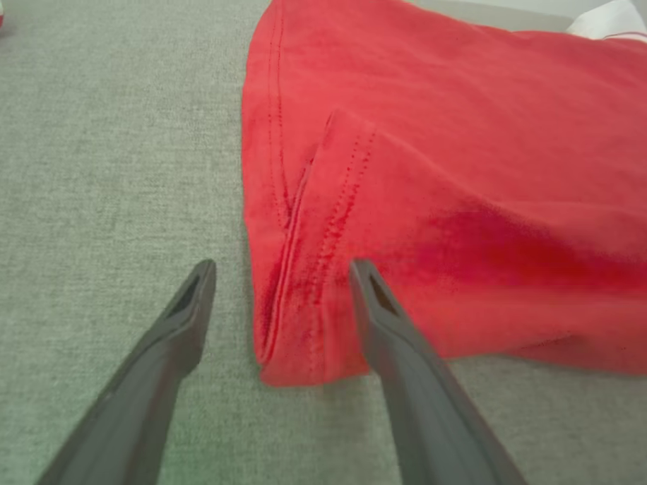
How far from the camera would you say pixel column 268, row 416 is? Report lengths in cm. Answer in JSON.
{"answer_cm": 9.8}
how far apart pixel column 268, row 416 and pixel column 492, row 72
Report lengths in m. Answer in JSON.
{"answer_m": 0.234}
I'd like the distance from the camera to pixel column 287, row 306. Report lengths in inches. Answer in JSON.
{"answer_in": 4.4}
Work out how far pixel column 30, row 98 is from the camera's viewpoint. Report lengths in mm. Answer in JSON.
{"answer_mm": 143}
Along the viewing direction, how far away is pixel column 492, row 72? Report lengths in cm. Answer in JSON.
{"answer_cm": 22.7}
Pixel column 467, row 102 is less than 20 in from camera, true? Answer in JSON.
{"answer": true}
